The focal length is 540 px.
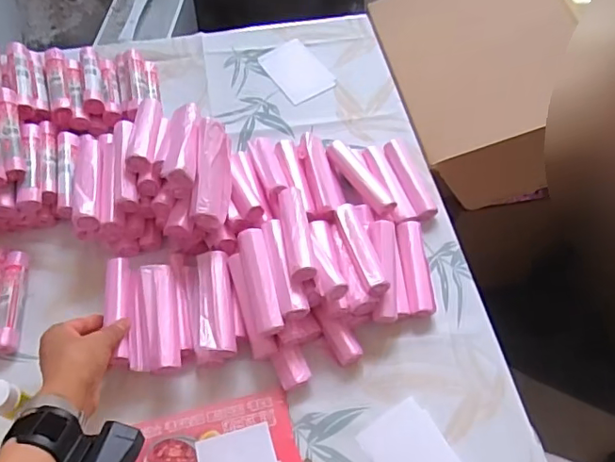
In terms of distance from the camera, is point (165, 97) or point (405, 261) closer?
point (405, 261)

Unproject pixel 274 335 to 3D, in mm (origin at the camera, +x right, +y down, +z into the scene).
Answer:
(-37, 115, 591)

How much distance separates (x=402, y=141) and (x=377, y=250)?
0.219m

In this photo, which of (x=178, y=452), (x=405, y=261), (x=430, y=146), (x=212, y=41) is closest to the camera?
(x=178, y=452)

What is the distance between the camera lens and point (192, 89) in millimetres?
830

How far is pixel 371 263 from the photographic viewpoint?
0.618m

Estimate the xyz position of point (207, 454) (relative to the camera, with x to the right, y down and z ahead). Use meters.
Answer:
(-0.105, 0.235, 0.558)

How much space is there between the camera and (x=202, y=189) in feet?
1.997

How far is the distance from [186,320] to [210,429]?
0.122 meters

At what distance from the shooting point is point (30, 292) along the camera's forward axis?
25.30 inches

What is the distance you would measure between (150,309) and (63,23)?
133.8cm

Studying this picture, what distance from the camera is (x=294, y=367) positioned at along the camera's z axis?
1.942 ft

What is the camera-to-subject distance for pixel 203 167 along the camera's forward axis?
0.617m

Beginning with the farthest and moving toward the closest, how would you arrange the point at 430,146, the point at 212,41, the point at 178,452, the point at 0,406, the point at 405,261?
1. the point at 212,41
2. the point at 430,146
3. the point at 405,261
4. the point at 178,452
5. the point at 0,406

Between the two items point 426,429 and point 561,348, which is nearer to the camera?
point 426,429

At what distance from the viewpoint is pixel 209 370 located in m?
0.604

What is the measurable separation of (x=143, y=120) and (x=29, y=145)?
15.1 cm

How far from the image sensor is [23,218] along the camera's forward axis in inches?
25.57

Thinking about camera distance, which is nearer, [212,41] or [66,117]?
[66,117]

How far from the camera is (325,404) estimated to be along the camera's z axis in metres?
0.594

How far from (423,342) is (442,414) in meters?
0.082

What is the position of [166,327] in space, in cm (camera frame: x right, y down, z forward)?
(-15.6, 10.7, 58.6)

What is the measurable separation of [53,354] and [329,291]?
27.8cm
